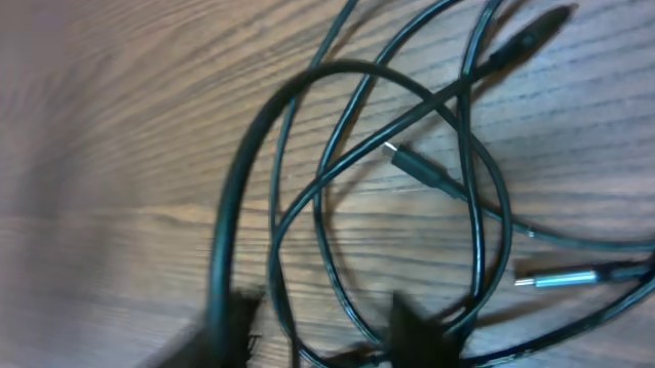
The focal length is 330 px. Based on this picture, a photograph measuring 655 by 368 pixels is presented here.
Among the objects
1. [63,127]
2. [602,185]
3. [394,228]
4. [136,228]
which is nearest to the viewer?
[602,185]

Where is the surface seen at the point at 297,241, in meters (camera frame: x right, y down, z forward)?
(-0.018, 0.033, 0.194)

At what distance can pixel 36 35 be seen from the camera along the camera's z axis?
0.291m

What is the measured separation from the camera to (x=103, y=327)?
284 millimetres

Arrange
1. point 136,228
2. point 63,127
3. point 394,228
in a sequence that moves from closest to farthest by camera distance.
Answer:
point 394,228 < point 136,228 < point 63,127

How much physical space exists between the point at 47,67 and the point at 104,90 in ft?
0.271

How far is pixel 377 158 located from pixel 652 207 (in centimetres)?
11.0

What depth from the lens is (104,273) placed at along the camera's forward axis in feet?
0.908

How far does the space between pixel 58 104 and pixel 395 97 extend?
29.7 centimetres

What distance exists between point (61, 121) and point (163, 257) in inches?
6.39

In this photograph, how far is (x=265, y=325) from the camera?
0.210m

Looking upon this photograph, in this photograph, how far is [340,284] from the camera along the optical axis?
0.597ft

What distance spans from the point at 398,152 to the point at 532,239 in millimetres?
69

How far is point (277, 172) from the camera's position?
0.195 meters

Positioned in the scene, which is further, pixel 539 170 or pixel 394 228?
pixel 394 228

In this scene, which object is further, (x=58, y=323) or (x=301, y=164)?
(x=58, y=323)

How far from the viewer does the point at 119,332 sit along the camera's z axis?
27.5 centimetres

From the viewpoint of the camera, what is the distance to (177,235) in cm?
23.6

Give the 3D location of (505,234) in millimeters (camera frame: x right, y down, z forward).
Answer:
(76, 21, 142)

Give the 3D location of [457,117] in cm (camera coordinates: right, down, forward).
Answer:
(5.9, -3.0, 15.0)

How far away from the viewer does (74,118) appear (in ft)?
0.912

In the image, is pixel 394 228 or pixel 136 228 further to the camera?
pixel 136 228

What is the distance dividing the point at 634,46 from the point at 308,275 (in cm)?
17.8
